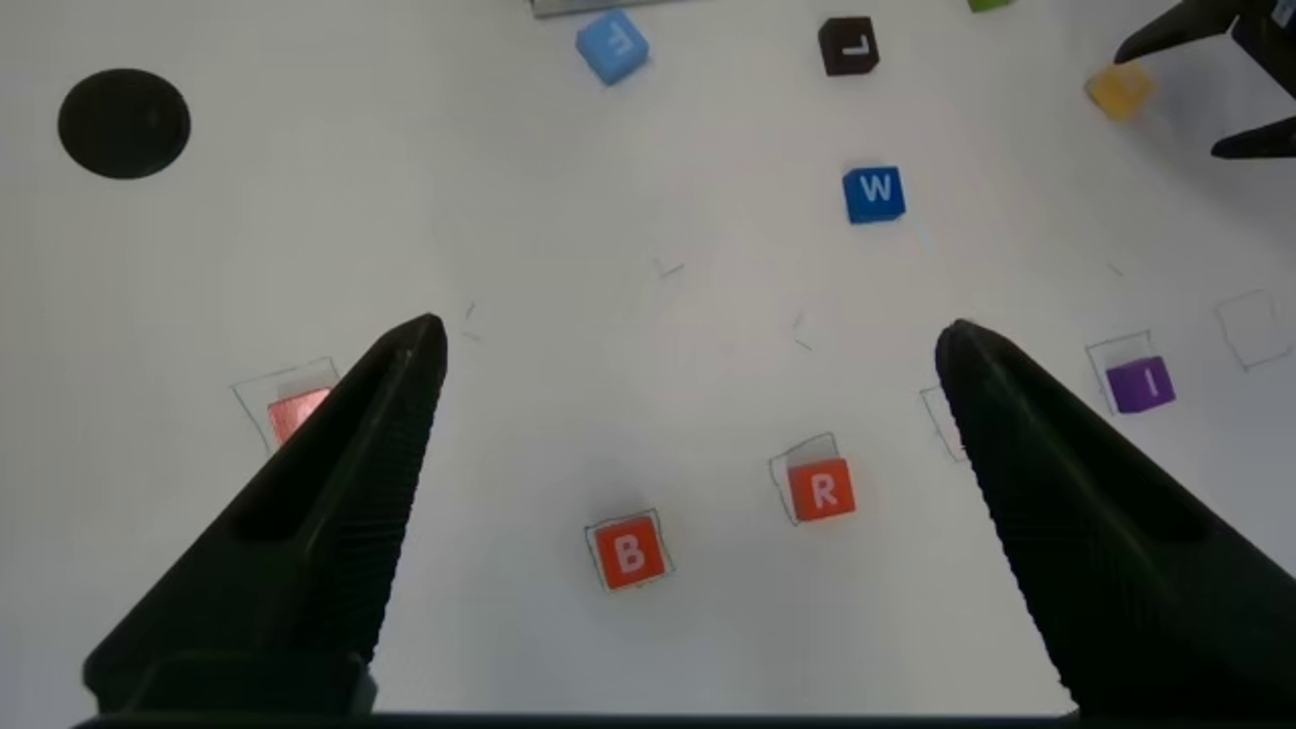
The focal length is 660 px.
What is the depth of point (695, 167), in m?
0.381
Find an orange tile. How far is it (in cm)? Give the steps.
Position in the image: (821, 478)
Opposite edges: (792, 496), (851, 484)
Apparent size = √((851 − 792)² + (496 − 484)²) = 60 px
Actual size ≈ 3.4 cm
Distance from the camera = focal length × actual size / apparent size = 660 × 3.4 / 60 = 37.4 cm
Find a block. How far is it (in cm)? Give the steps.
Position in the image: (1141, 377)
Opposite edges: (1132, 361), (1148, 407)
Apparent size = √((1148 − 1132)² + (407 − 361)²) = 49 px
Actual size ≈ 3.0 cm
Distance from the camera = focal length × actual size / apparent size = 660 × 3.0 / 49 = 40.4 cm
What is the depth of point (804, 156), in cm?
39.5
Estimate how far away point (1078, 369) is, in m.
0.414
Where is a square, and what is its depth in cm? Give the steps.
Position in the image: (847, 41)
Opposite edges: (821, 48), (876, 44)
Apparent size = √((876 − 821)² + (48 − 44)²) = 55 px
Actual size ≈ 3.4 cm
Distance from the camera = focal length × actual size / apparent size = 660 × 3.4 / 55 = 40.8 cm
